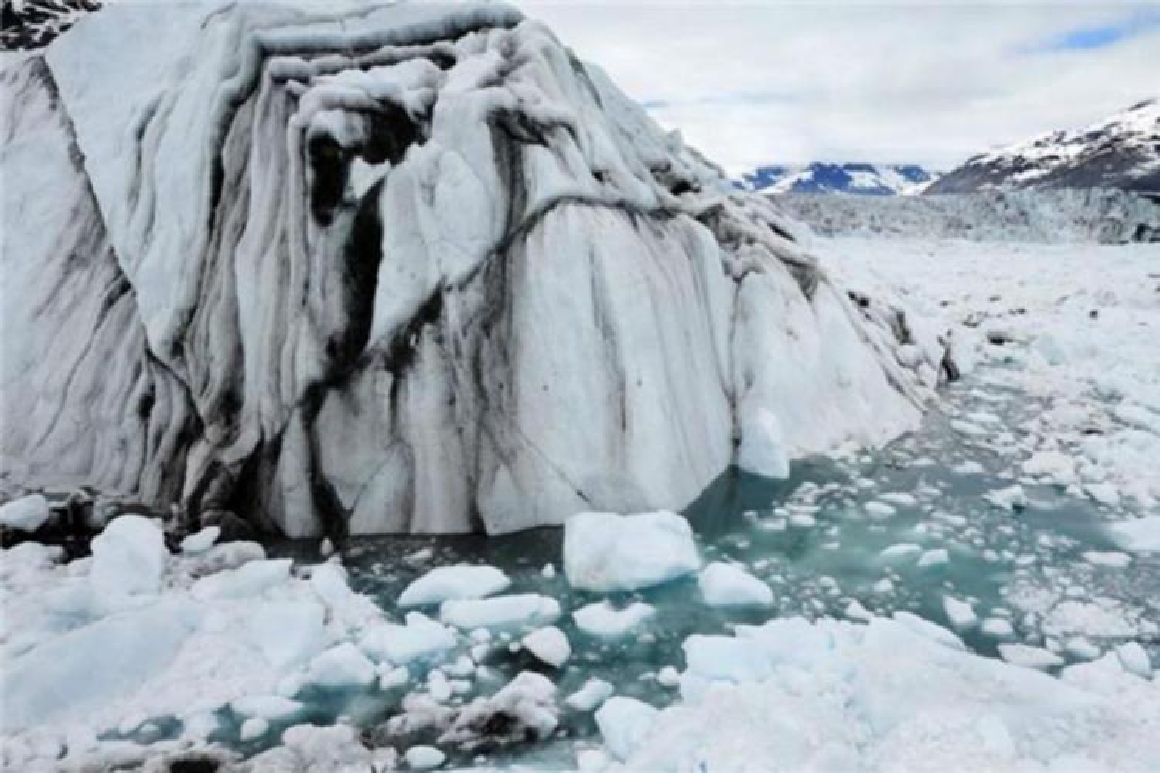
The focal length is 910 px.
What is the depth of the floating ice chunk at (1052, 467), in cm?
659.4
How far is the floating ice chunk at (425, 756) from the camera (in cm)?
325.2
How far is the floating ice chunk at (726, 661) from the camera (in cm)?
376.6
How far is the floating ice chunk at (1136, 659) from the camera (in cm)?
388.7
